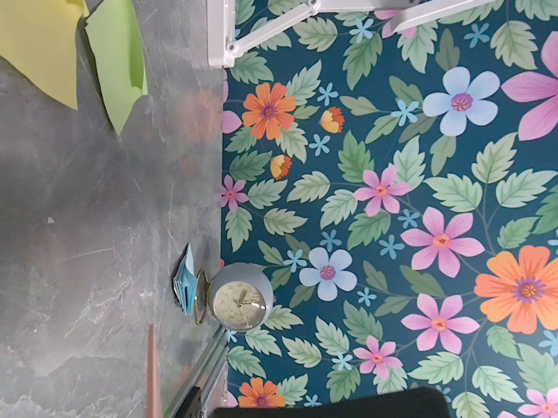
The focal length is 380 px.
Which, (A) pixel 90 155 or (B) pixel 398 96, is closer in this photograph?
(A) pixel 90 155

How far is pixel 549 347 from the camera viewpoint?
69.2cm

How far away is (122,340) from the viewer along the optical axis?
28.9 centimetres

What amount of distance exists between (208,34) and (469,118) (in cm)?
39.5

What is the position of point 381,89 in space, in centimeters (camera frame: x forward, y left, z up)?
(67.7, -14.1, 16.8)

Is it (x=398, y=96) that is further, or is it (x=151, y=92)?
(x=398, y=96)

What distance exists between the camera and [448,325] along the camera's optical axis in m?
0.70

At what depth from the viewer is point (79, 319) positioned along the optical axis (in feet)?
0.74

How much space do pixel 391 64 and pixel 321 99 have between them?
0.10 m

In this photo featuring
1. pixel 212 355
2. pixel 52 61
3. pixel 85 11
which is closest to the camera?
pixel 52 61

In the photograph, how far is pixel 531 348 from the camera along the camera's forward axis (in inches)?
27.33

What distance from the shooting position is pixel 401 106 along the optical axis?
677 mm

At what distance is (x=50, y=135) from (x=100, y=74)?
0.225 feet

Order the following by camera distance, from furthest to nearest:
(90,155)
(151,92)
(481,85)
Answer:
(481,85)
(151,92)
(90,155)

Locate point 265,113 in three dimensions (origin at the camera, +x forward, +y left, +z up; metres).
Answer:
(0.691, 0.031, 0.152)

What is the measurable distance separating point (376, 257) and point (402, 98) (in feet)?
0.77

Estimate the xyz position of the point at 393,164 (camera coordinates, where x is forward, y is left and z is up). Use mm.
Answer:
(685, -163, 62)

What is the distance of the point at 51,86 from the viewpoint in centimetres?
19.2

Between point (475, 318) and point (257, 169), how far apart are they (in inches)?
15.73

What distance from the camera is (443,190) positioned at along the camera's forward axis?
68.3cm

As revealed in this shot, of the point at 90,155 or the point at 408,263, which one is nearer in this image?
the point at 90,155

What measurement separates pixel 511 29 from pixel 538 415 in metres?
0.53

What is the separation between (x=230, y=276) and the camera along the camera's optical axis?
20.20 inches
